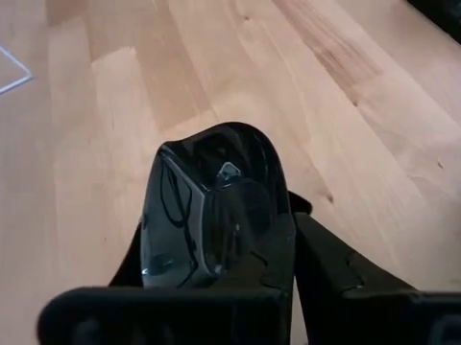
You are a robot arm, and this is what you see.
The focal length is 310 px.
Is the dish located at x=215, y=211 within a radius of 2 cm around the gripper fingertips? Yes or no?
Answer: No.
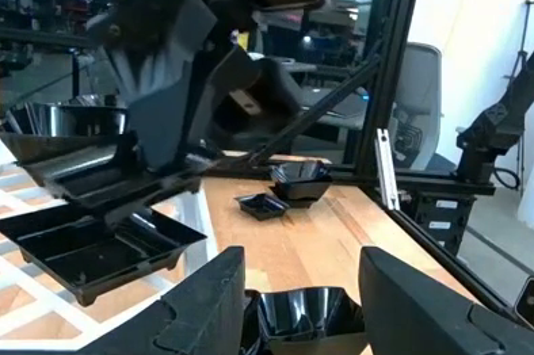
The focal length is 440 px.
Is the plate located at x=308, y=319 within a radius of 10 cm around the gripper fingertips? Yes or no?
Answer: No.
